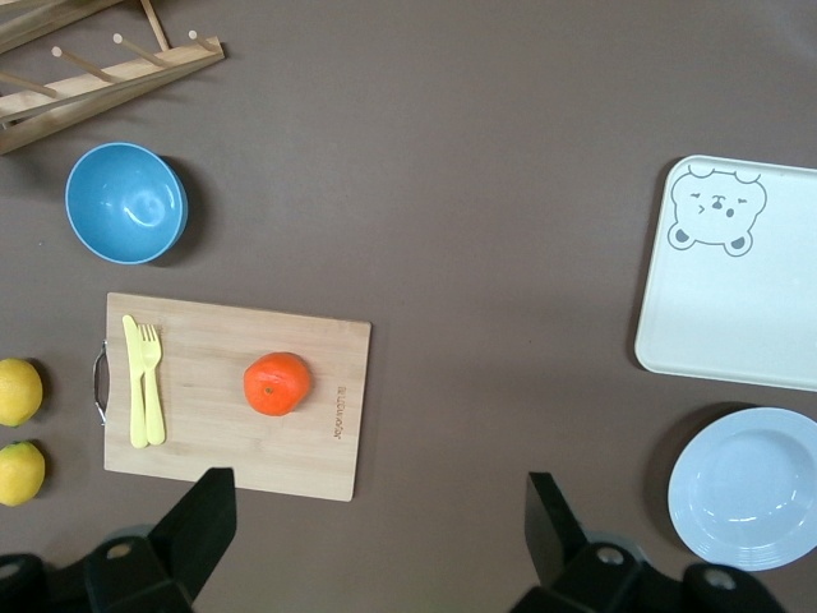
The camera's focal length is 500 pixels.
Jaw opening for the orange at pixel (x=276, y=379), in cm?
7.8 cm
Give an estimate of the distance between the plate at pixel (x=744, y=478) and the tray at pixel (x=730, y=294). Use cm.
24.2 cm
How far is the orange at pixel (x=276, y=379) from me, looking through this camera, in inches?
22.1 in
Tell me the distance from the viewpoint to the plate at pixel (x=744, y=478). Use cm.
63.5 cm
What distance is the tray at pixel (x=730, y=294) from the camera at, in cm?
60.5 cm
